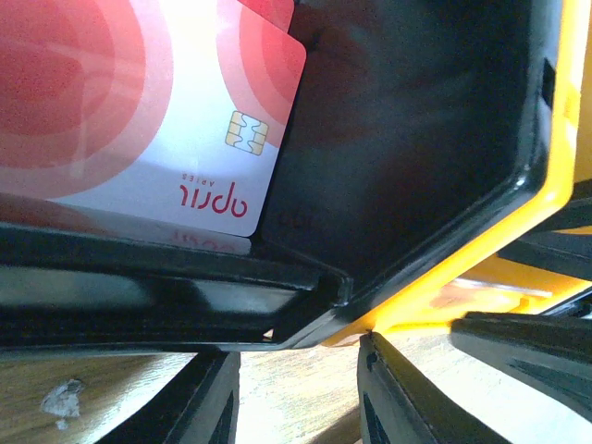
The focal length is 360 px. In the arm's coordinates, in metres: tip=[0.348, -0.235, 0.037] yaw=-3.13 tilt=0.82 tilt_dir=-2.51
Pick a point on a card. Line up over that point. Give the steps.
Card: at (161, 127)
Going straight down, the gripper lands at: (297, 355)
Gap right in the picture ≈ -0.032 m
Gap up in the picture ≈ 0.056 m
Picture right, in the arm's axes = (cos(yaw), sin(yaw)) = (cos(-3.13), sin(-3.13)) = (-1.000, -0.012)
Picture up, in the arm's axes = (-sin(yaw), cos(yaw)) = (0.012, -1.000)
Move = gap right × picture right + gap up × picture up = -0.032 × (-1.000, -0.012) + 0.056 × (0.012, -1.000) = (0.033, -0.056) m
New position = tip + move = (0.348, -0.235) + (0.033, -0.056) = (0.381, -0.291) m
Length of the move = √(0.033² + (-0.056)²) = 0.065 m
Lined up before moving (within 0.02 m)? 0.065 ≥ 0.02, so no
